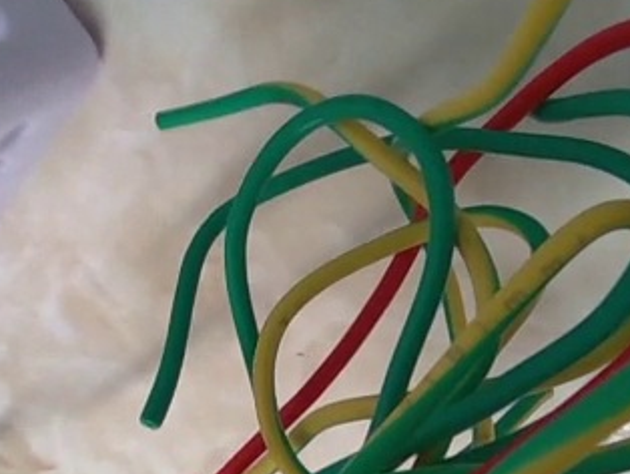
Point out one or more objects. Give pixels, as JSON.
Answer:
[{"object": "cables", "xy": [460, 384]}]

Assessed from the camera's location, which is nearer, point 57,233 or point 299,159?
point 299,159

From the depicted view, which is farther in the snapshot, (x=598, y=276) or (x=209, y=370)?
(x=209, y=370)

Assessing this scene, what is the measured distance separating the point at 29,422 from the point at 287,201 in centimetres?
16.7

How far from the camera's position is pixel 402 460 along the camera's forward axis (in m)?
0.076

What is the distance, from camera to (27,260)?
22.3cm

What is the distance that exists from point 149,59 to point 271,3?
0.112 ft

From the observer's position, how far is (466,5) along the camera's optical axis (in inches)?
4.79

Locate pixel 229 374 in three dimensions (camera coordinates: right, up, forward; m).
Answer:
(-0.021, -0.034, 0.196)

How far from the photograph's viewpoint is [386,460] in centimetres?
7.5

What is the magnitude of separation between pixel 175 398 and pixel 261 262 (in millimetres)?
64

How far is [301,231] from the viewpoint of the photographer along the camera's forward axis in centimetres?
16.1

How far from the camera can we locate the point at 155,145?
6.80 inches

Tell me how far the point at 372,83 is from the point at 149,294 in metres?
0.090

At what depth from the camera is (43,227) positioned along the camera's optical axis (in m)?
0.212

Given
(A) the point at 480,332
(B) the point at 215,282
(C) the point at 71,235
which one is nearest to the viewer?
(A) the point at 480,332

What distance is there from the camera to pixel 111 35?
165 millimetres

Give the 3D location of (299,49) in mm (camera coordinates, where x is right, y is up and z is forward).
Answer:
(-3, 32, 141)
